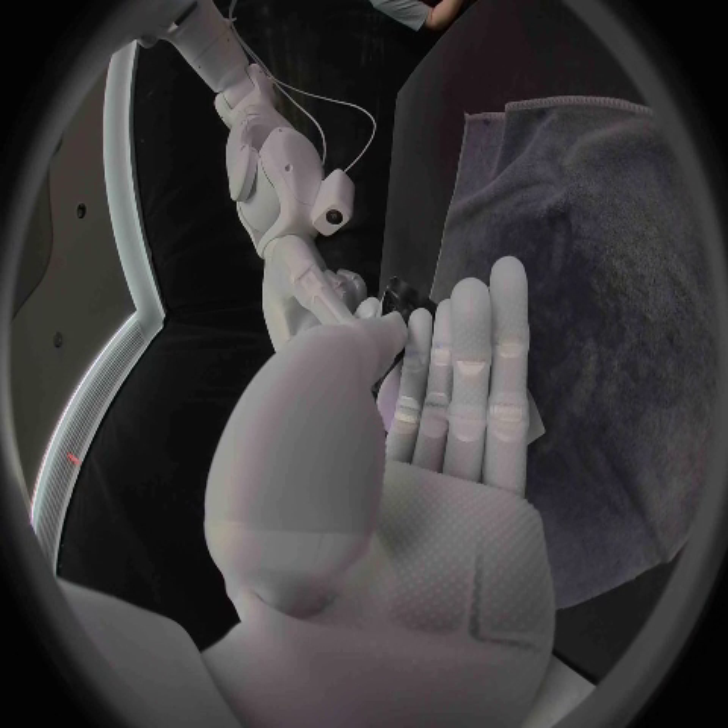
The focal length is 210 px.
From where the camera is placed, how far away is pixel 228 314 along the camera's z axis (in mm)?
1282

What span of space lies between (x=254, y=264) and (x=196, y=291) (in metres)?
0.540

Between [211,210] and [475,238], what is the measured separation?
57.55 inches

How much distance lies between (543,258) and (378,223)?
1.186 m

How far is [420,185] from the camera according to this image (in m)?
0.313

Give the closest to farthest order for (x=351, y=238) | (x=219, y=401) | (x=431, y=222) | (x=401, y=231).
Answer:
(x=431, y=222) → (x=401, y=231) → (x=219, y=401) → (x=351, y=238)

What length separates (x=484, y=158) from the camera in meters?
0.143

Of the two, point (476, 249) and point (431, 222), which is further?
point (431, 222)

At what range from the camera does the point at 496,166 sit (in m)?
0.128

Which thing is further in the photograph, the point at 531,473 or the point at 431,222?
the point at 431,222

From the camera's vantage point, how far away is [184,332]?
47.88 inches

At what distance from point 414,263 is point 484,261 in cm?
21.5

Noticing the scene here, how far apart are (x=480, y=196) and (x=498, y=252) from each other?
4.9 centimetres

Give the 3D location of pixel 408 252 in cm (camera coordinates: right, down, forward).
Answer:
(8.6, -19.0, 40.1)

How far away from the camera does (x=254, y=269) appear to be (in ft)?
4.040

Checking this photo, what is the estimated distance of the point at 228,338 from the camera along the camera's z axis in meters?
1.163

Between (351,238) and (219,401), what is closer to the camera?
(219,401)

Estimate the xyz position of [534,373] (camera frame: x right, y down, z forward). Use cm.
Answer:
(12.0, 0.5, 11.9)

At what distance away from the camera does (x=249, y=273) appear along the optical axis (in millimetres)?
1241

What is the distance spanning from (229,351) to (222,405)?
0.355 m

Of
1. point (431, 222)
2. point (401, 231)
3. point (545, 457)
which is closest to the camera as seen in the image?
point (545, 457)

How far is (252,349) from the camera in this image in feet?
3.629

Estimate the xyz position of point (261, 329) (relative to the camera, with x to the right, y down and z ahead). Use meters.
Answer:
(-0.681, -0.184, 1.210)
